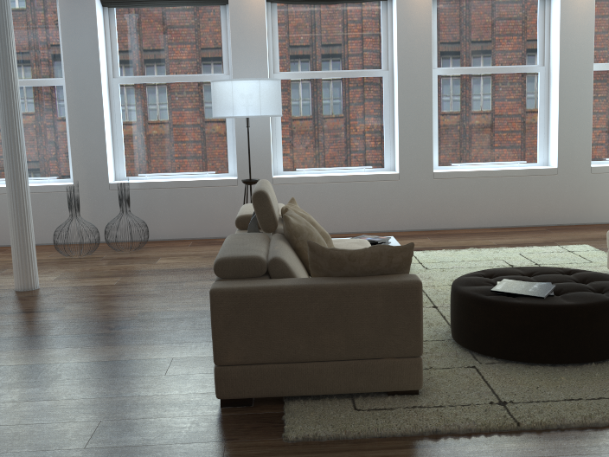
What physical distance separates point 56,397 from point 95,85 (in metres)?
5.33

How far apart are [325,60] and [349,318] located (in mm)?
5818

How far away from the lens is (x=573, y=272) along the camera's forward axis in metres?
4.73

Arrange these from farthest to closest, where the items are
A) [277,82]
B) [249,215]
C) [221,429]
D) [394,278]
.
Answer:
[277,82]
[249,215]
[394,278]
[221,429]

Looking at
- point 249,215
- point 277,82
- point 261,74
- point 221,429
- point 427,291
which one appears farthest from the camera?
point 261,74

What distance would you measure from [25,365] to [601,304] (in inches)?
127

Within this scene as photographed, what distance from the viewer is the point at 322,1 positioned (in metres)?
8.70

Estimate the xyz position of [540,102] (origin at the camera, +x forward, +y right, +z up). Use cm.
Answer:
(899, 278, 149)

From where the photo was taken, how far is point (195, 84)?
29.2ft

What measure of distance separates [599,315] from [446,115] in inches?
210

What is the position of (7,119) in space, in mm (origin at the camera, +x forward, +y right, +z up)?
(6210, -2369, 866)

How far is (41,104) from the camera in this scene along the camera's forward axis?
8.88 m

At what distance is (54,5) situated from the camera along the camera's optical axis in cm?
876

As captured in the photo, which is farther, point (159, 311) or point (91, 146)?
point (91, 146)

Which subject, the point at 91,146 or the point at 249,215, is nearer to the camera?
the point at 249,215

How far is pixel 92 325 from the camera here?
524cm

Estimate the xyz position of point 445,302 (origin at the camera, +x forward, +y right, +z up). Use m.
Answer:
(5.44, 1.01, -0.53)

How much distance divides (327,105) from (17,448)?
6.30 metres

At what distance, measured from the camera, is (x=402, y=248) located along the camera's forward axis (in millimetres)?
3658

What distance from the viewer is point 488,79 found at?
352 inches

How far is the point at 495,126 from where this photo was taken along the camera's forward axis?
9.03 m

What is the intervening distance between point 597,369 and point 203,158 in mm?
5949
